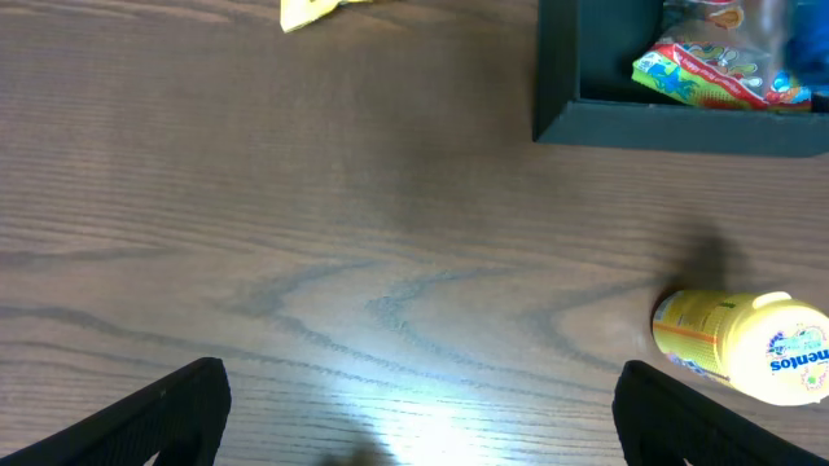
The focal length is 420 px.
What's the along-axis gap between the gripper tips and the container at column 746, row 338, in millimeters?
98 millimeters.
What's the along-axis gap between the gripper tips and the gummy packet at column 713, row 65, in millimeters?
221 millimeters.
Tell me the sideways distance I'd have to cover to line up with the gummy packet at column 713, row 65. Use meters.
It's 0.192 meters right.
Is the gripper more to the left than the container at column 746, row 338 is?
Yes
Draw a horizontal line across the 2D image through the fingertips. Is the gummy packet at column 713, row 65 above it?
Yes.
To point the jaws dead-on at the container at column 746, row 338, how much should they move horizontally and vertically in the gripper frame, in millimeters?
Move 169 millimeters right and 70 millimeters down.
